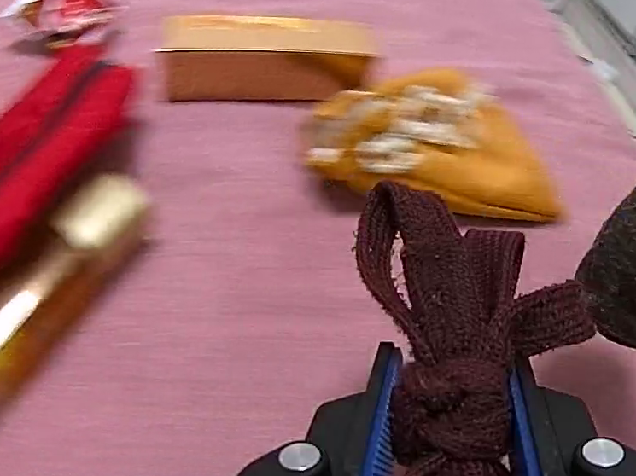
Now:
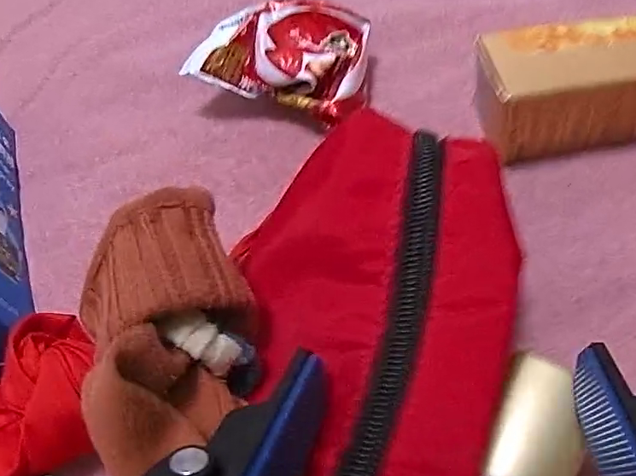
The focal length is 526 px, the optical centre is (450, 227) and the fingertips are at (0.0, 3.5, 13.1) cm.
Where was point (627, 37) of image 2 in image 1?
[271, 28]
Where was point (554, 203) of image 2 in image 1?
[189, 123]
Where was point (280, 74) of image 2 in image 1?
[56, 25]
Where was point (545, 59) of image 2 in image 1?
[204, 33]
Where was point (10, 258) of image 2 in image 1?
out of view
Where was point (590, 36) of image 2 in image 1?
[244, 24]
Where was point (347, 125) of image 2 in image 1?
[73, 54]
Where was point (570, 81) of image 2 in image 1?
[212, 47]
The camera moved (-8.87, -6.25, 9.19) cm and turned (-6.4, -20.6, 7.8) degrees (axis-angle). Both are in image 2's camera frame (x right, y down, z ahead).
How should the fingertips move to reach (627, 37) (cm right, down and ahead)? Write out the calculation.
Match in image 1: (271, 28)
Lens distortion: too large to triangulate
Depth: about 18.5 cm
Right of the camera: about 6.8 cm
Down from the camera: about -7.3 cm
Offset = (right, down, depth) - fingertips = (6.8, -7.3, 18.5) - (0.0, 3.5, 13.1) = (6.8, -10.8, 5.4) cm
Is that point where the fingertips would close? no
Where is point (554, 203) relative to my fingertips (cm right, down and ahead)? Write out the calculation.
Match in image 1: (189, 123)
Lens distortion: too large to triangulate
Depth: about 18.6 cm
Right of the camera = (x - centre x) * depth / focal length = (554 - 450) * 18.6 / 526 = 3.7 cm
Down from the camera = (y - centre y) * depth / focal length = (203 - 227) * 18.6 / 526 = -0.8 cm
Offset = (right, down, depth) - fingertips = (3.7, -0.8, 18.6) - (0.0, 3.5, 13.1) = (3.7, -4.3, 5.5) cm
Is that point where the fingertips would close? no
